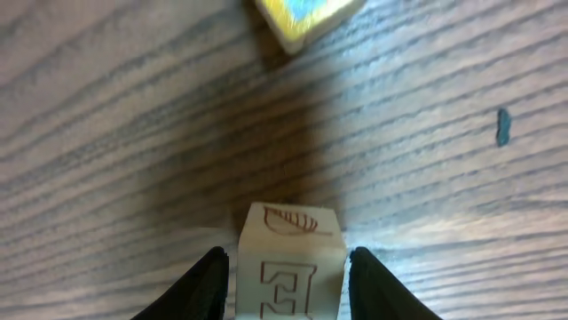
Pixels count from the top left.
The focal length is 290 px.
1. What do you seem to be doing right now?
I seem to be picking up or placing a small block with my gripper.
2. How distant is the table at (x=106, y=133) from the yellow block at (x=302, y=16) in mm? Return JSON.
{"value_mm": 82}
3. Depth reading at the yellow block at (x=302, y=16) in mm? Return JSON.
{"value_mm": 64}
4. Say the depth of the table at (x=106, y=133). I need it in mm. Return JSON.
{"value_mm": 104}
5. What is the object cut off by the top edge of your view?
It is a block with yellow sides, only partly visible.
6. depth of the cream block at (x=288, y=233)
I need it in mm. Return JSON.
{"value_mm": 88}
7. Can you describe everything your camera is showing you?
I see a brown surface with a streaky wood-grain pattern, and a pale block with reddish-brown line markings between two dark fingertips at the bottom. Part of a yellowish block shows at the top edge, and there is a small dark bluish-green mark on the right.
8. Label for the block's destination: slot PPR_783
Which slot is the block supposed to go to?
The block is supposed to go to slot PPR_783.
